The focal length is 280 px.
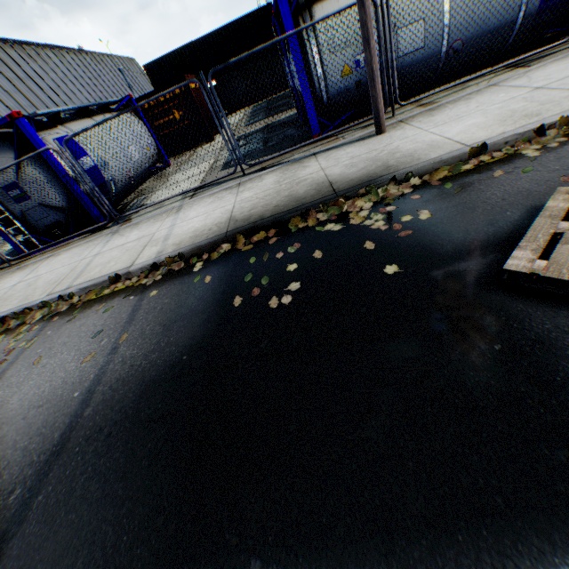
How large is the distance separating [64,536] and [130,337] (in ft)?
6.61

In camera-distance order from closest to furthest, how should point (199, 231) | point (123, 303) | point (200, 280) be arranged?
point (200, 280) → point (123, 303) → point (199, 231)

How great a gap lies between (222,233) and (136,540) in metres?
3.80

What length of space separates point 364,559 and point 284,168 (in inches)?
252

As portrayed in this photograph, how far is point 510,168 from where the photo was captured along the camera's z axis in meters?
3.58

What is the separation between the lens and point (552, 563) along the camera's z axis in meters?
1.18

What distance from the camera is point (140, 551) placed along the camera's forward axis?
1729 millimetres

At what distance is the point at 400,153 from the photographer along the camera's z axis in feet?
15.4

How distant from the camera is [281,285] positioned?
334 cm

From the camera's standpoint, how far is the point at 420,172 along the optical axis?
13.5ft

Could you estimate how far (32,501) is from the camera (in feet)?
7.40

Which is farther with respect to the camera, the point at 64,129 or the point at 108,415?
the point at 64,129

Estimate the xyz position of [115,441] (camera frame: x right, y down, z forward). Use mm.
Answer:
(-1449, 1342, 2434)

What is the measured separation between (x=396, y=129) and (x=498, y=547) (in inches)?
251

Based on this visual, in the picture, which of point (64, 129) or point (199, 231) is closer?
point (199, 231)

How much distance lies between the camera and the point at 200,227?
17.4 ft

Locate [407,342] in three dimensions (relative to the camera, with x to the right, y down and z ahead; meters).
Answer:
(0.95, 0.45, 2.19)

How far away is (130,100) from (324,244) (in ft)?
42.7

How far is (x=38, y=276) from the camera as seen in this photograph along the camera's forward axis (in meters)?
6.59

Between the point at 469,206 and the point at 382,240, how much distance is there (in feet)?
3.42

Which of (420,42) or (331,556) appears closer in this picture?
(331,556)

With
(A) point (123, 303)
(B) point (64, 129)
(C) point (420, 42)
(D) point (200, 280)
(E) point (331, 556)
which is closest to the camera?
(E) point (331, 556)

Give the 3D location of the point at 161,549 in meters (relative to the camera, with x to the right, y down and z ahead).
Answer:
(-0.73, 1.58, 1.70)
